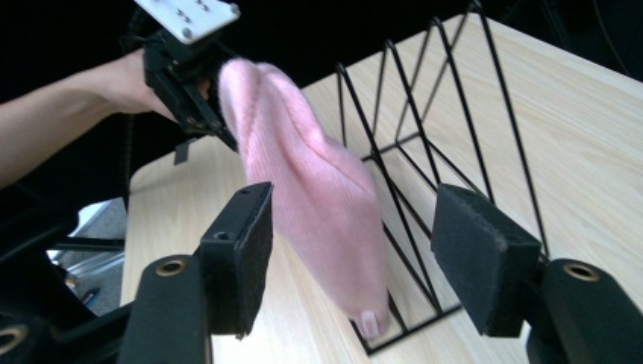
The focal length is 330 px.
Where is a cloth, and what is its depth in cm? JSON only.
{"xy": [326, 216], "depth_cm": 17.2}
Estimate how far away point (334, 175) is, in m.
0.168
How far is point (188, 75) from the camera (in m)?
0.305
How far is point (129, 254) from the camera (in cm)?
39.9
